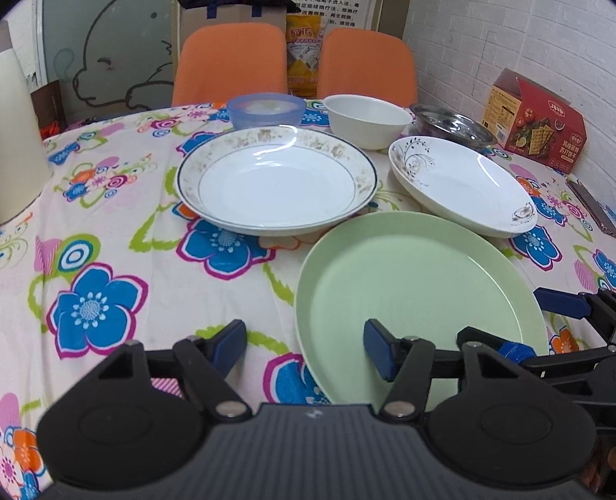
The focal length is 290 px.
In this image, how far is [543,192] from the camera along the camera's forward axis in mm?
361

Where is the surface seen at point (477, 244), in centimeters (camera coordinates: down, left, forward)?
(-1.0, -13.4, 21.4)

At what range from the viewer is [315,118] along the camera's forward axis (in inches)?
16.04

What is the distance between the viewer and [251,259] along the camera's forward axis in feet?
0.662

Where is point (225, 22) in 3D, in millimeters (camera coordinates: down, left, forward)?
(-907, 361, 792)

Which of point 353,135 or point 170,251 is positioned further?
point 353,135

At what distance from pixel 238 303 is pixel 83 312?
4.66 inches

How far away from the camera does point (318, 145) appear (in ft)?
0.973

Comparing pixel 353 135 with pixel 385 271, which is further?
pixel 353 135

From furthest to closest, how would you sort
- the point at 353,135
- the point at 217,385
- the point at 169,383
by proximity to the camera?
the point at 353,135
the point at 169,383
the point at 217,385

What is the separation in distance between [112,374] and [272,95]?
0.389 metres

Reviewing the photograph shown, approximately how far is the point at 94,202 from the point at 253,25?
78.6 cm

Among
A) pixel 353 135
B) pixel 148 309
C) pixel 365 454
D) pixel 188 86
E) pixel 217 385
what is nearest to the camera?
pixel 365 454

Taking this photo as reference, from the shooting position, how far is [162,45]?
3.100 ft

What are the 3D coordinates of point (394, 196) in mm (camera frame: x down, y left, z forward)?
(-59, -77, 278)

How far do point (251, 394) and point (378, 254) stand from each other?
0.444ft

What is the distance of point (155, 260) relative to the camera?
7.48 inches

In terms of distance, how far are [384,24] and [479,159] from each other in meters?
1.254

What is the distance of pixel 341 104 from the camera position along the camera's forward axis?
35.9cm

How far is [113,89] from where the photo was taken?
101.2 cm

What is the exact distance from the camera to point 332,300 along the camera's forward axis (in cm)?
18.3

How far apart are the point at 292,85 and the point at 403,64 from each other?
493mm

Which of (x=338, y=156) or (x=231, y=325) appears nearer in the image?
(x=231, y=325)
